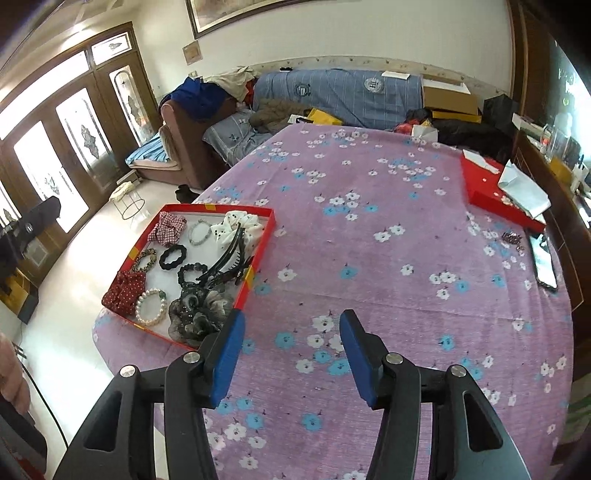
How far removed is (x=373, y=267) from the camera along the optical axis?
1.067 ft

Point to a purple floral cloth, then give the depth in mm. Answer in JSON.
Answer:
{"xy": [369, 240], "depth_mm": 359}

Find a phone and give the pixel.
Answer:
(542, 260)

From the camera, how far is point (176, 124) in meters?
1.407

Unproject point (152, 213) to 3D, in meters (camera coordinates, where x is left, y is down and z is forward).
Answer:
(1.413, -0.416, 1.965)

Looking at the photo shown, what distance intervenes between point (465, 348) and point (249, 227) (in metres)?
0.383

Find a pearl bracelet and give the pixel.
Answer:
(150, 306)

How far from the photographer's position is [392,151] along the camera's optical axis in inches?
21.38

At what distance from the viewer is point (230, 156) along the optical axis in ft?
5.116

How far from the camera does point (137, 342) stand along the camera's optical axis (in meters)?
0.285

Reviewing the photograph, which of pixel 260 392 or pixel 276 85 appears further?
pixel 276 85

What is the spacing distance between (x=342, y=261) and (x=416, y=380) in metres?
0.285

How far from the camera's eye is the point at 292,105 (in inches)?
60.58

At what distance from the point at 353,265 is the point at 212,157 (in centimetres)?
190.2

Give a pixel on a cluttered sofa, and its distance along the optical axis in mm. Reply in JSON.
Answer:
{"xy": [331, 95], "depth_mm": 1385}

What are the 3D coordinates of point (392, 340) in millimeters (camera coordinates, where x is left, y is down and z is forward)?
(-127, 109, 252)

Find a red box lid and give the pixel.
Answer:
(492, 195)

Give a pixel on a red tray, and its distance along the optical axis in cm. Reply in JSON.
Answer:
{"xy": [264, 243], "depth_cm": 36.9}

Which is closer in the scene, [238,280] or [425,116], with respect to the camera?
[238,280]

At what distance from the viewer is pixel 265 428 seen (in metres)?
0.204

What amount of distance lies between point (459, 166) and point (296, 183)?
46.6 centimetres

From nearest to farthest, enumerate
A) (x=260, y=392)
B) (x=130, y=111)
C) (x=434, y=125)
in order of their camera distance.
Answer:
(x=260, y=392) → (x=434, y=125) → (x=130, y=111)

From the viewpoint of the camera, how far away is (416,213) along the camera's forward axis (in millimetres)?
383
